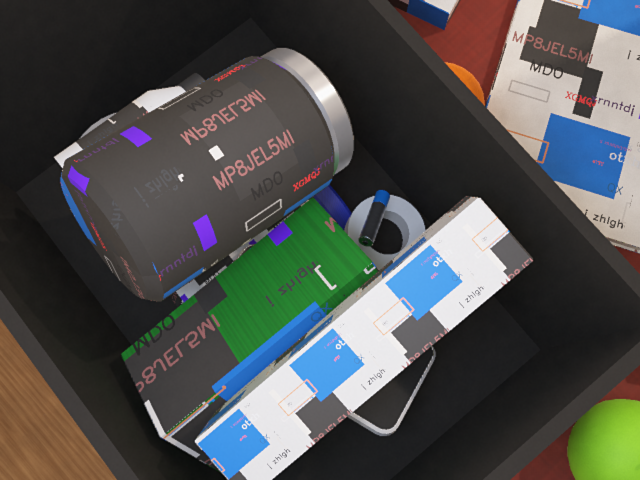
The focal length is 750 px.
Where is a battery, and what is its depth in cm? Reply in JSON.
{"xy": [374, 218], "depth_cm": 50.8}
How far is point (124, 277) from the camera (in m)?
0.394
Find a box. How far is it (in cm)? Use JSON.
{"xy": [363, 343], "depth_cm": 36.5}
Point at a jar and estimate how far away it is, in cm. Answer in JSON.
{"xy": [208, 170], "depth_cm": 36.2}
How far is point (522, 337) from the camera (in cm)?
58.3
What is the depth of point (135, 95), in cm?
61.6
